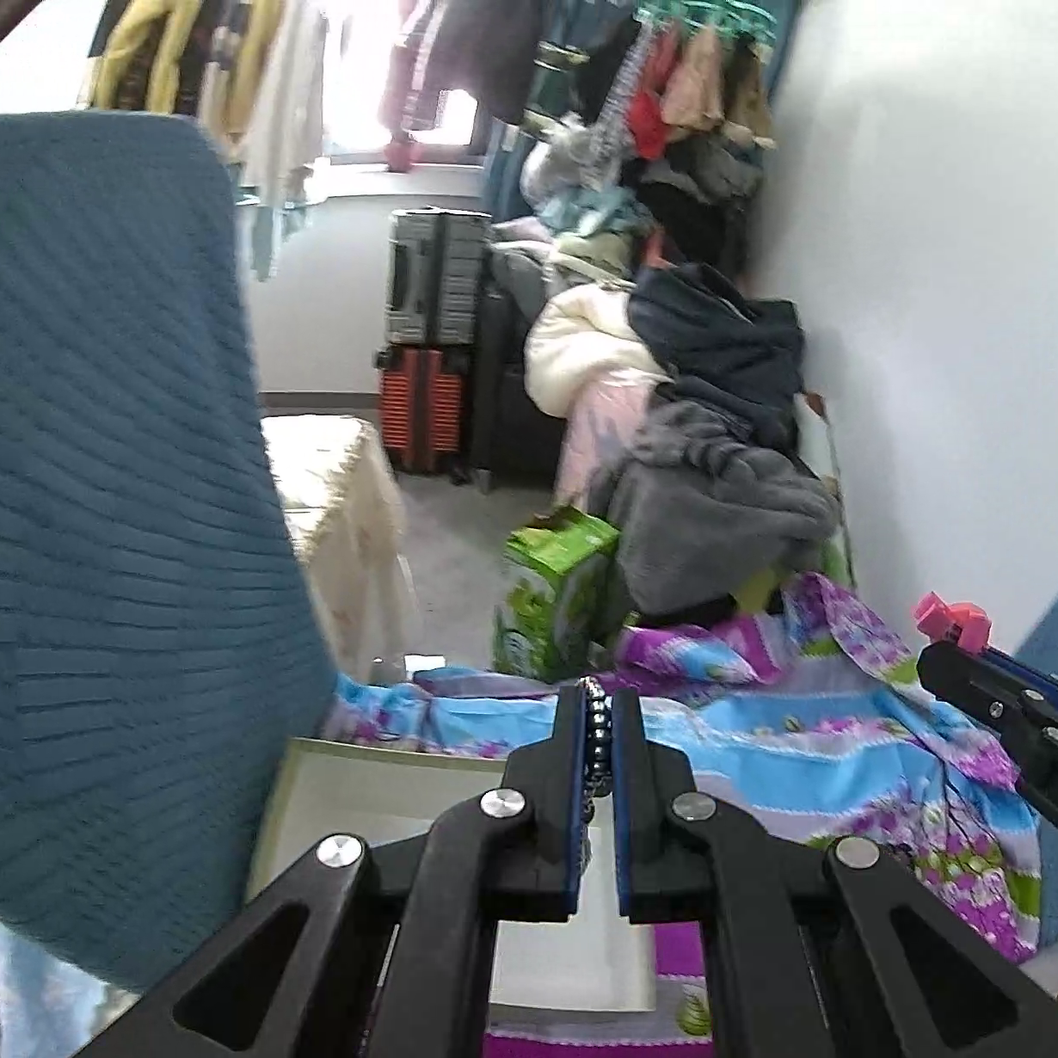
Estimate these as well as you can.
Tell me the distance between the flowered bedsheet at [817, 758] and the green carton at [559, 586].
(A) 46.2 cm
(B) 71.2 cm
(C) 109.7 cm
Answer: (A) 46.2 cm
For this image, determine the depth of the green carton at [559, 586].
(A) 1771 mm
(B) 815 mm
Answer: (B) 815 mm
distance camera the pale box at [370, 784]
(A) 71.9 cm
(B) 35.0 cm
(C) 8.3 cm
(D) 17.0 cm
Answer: (B) 35.0 cm
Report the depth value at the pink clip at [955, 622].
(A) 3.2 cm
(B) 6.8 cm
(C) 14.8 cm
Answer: (C) 14.8 cm
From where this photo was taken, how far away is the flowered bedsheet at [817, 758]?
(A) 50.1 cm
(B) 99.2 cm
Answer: (A) 50.1 cm
